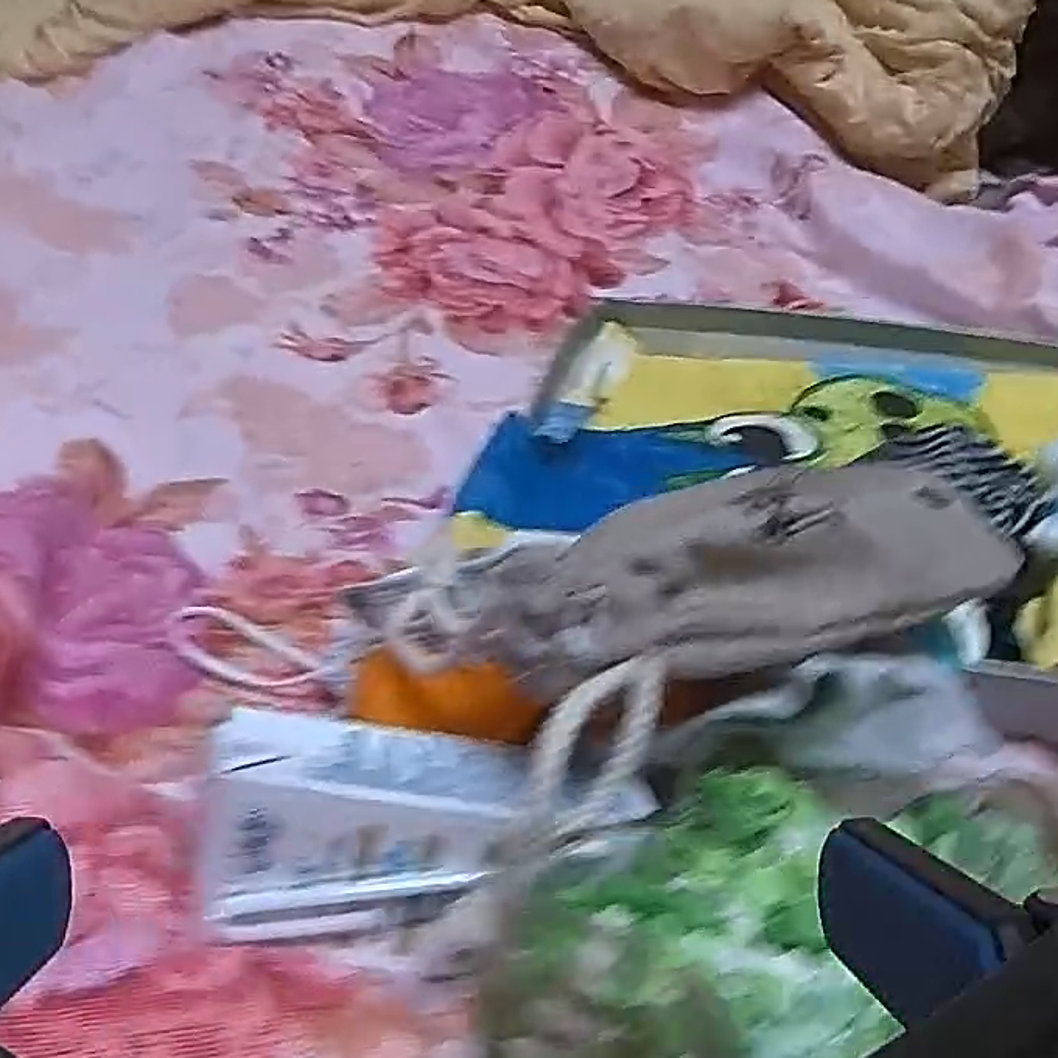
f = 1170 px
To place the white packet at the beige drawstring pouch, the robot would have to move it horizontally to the right in the image.
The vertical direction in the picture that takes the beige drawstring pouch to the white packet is down.
